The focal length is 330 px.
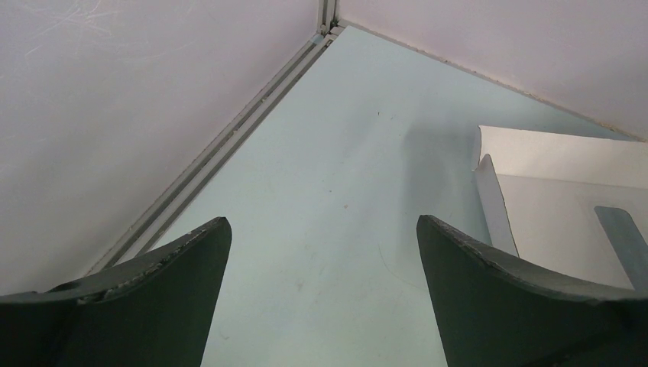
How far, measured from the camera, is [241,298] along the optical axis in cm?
35.5

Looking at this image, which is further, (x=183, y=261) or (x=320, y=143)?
(x=320, y=143)

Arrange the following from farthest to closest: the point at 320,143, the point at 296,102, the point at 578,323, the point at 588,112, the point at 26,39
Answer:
the point at 588,112, the point at 296,102, the point at 320,143, the point at 26,39, the point at 578,323

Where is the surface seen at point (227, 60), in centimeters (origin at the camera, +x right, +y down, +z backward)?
(-13.9, -17.3, -45.8)

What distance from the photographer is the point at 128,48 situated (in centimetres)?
31.9

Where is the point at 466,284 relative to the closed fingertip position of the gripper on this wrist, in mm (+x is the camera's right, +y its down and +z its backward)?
(44, 11, 51)

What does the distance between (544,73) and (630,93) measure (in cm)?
12.1

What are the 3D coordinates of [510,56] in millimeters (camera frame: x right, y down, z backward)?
(309, -213, -546)

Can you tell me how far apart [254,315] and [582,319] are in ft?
1.10

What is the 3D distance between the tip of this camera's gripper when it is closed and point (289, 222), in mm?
260

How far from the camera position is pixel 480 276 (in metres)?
0.09

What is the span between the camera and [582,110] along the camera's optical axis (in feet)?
1.81

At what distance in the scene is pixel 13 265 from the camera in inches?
12.38

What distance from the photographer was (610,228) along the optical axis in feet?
1.32

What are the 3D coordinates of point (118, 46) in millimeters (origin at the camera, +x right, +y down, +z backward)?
(-198, -131, -309)

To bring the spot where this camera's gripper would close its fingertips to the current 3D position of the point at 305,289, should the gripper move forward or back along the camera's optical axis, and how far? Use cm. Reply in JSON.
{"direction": "forward", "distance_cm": 21.6}

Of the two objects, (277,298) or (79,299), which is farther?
(277,298)

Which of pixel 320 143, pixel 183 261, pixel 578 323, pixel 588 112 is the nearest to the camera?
pixel 578 323

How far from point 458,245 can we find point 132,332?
0.304 feet

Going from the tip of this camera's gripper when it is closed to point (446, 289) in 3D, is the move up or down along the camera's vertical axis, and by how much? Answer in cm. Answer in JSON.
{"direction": "down", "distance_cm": 1.8}

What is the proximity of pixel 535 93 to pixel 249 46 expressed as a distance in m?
0.49

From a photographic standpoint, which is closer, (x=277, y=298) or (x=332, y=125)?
(x=277, y=298)

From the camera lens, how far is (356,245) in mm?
397

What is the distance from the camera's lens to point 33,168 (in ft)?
0.95

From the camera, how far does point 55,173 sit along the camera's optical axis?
1.014 ft

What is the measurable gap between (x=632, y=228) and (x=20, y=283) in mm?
693

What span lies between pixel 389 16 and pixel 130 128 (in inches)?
18.68
